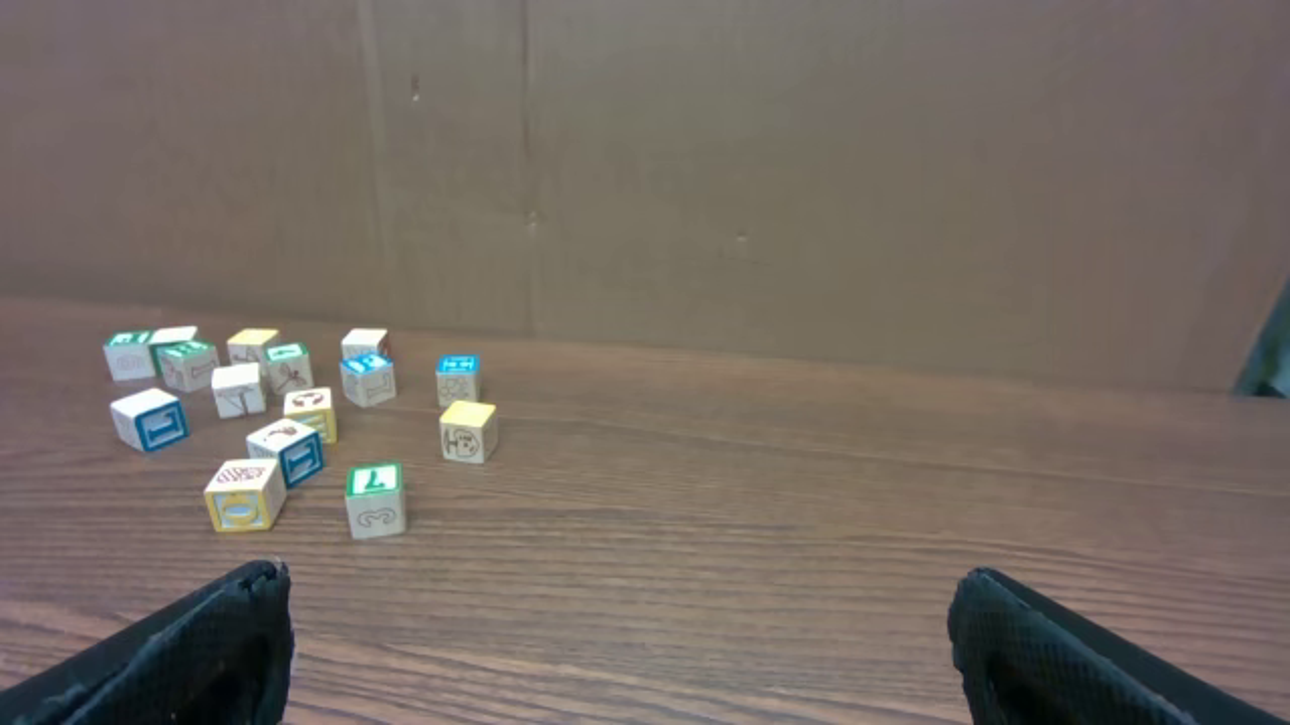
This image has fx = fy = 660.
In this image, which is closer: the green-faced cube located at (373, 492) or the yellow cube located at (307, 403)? the green-faced cube
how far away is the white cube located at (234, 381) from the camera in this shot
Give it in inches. 18.8 inches
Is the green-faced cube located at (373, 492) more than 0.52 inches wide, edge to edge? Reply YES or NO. YES
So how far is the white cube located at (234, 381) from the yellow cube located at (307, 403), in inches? 2.8 inches
